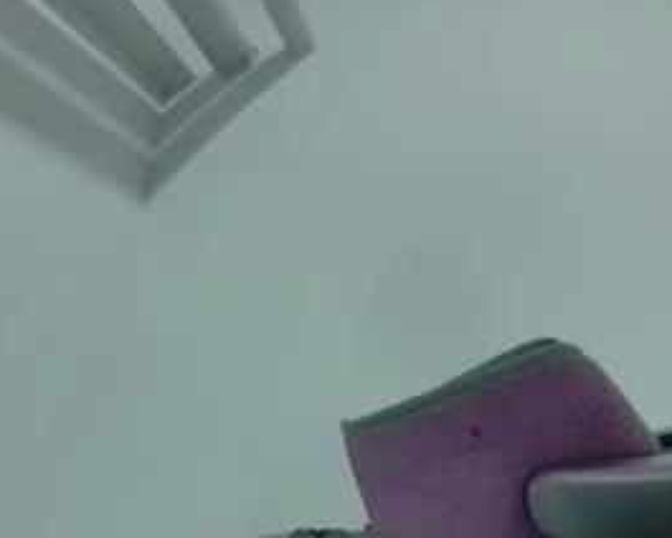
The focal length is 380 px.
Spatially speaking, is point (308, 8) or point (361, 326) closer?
point (361, 326)

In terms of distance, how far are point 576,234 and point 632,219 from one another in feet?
0.427

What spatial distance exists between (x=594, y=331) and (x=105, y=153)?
1.260 m

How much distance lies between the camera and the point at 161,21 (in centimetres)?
99.9

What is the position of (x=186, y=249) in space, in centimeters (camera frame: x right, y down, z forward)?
(-40.3, -6.0, 100.8)

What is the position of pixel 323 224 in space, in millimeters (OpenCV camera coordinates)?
(-29, -104, 902)

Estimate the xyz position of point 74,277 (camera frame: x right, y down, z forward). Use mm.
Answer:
(-638, 0, 835)

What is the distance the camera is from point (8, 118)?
0.689 meters

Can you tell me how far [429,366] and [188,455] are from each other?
62.5 centimetres

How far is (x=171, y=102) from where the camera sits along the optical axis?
1209 mm

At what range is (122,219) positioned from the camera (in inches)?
40.77

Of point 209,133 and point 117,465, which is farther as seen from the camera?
point 209,133

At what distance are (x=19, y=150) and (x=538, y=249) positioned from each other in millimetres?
1132

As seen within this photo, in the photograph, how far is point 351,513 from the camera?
689mm

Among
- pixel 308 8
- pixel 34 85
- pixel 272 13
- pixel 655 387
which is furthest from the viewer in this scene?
pixel 308 8

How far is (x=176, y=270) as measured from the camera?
998mm

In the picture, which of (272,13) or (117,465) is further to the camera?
(272,13)

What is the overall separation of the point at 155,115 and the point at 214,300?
71.3cm

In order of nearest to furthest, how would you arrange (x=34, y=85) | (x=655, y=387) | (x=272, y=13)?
(x=655, y=387)
(x=34, y=85)
(x=272, y=13)

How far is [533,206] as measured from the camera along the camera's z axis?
0.768 m

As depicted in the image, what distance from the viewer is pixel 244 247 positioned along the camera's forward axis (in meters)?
0.947

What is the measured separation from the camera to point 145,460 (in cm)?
86.4

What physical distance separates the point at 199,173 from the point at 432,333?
2.555ft
